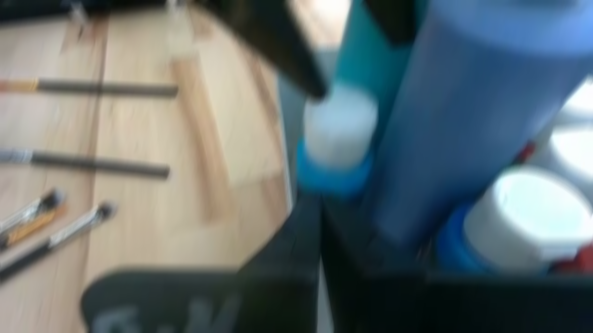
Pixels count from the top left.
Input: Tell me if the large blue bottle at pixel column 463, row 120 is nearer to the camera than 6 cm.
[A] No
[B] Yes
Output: [A] No
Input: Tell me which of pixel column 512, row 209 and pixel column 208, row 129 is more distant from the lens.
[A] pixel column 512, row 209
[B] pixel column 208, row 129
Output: [B] pixel column 208, row 129
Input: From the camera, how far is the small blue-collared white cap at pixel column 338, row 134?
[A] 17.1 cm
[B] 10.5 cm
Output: [B] 10.5 cm
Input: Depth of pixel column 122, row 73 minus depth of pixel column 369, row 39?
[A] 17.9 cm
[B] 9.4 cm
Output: [A] 17.9 cm
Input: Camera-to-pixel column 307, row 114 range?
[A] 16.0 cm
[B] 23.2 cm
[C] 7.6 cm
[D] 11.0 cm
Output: [D] 11.0 cm
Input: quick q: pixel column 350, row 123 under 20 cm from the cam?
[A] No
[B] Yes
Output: [B] Yes
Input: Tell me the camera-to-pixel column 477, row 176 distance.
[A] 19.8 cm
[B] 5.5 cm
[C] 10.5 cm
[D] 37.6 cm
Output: [C] 10.5 cm
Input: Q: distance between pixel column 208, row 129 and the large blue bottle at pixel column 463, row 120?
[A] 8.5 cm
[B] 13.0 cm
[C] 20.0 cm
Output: [C] 20.0 cm
